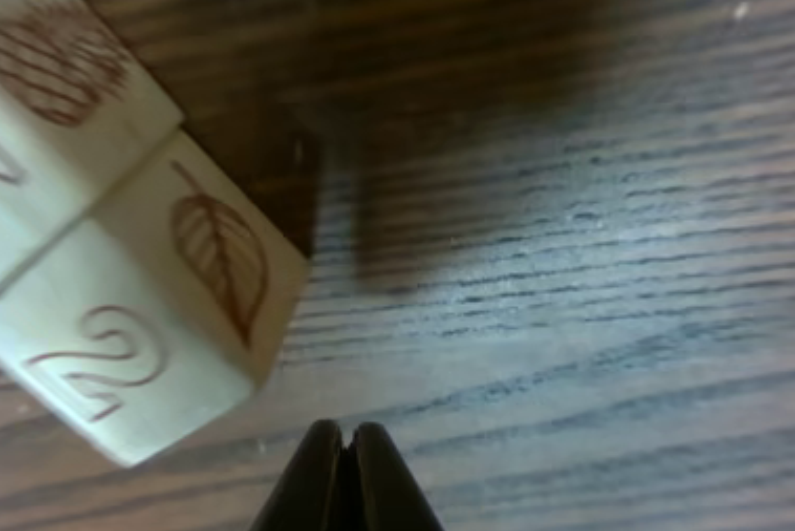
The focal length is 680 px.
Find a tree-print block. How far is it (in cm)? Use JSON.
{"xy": [133, 328], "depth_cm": 8.3}
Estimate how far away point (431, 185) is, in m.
0.102
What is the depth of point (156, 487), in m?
0.145
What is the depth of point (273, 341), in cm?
9.5
